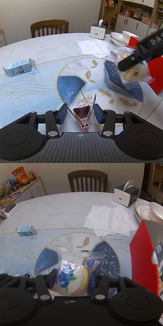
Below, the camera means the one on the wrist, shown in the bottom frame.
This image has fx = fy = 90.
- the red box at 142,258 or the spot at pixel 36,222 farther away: the spot at pixel 36,222
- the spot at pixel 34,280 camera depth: 0.079 meters
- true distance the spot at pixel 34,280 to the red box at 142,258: 0.207 meters
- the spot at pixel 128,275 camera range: 0.219 meters
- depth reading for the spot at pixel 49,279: 0.095 meters
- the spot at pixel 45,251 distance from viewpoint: 0.281 meters
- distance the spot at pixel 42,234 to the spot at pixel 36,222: 0.094 meters
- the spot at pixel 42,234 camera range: 0.324 meters
